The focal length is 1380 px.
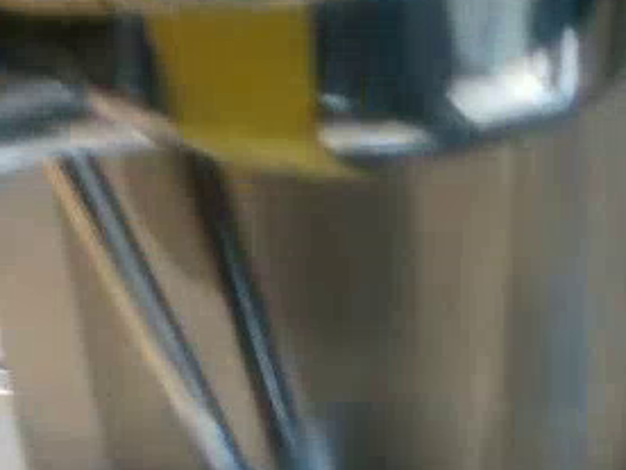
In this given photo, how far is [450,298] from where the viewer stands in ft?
0.735

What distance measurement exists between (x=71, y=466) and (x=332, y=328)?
0.220ft

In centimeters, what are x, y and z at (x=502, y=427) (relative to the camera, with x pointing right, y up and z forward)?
(3.2, -3.3, 23.2)

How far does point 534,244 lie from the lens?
215 millimetres

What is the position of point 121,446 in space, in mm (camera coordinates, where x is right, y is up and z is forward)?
(-36, -40, 263)

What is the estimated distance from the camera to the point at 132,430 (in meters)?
0.260

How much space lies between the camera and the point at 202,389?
0.242 meters

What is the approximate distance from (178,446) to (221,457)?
0.058 ft

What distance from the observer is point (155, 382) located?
25.4cm

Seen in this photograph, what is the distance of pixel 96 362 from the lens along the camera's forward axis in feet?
0.840

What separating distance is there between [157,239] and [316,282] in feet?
0.091

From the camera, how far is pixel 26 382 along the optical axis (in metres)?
0.264

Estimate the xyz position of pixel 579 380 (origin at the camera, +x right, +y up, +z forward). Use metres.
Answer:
(0.043, -0.024, 0.223)

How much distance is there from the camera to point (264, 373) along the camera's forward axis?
0.241 m

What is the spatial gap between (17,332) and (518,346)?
95mm

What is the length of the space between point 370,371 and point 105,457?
0.199 feet

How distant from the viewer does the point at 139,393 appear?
25.6cm
